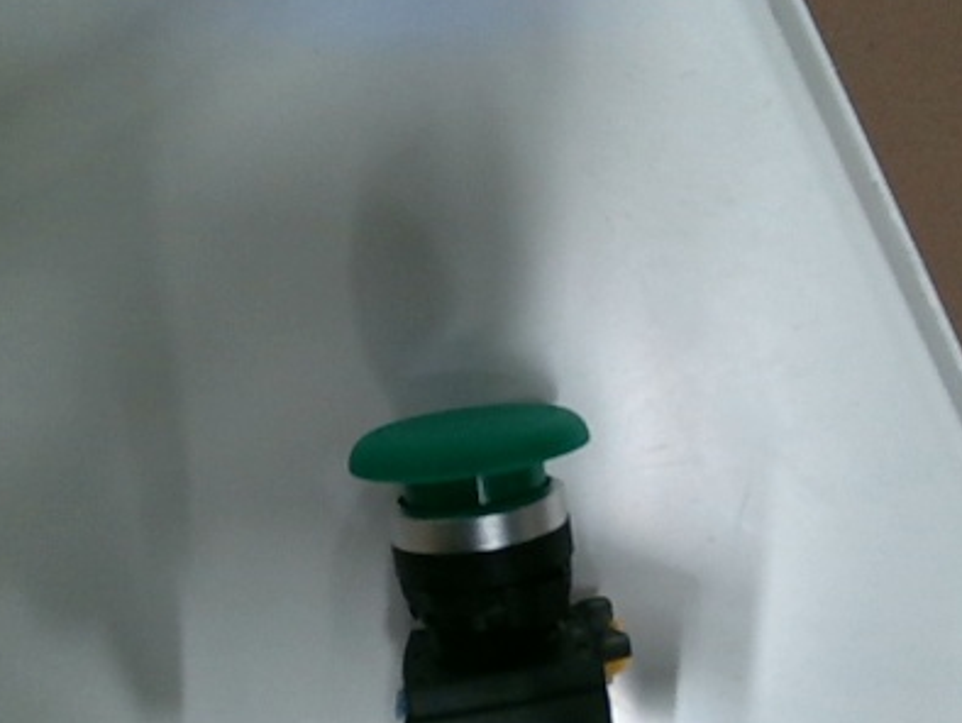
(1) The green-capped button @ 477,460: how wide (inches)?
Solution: 0.7 in
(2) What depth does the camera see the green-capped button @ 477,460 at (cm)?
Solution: 15.0 cm
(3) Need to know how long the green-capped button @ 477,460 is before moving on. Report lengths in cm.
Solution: 3.6 cm
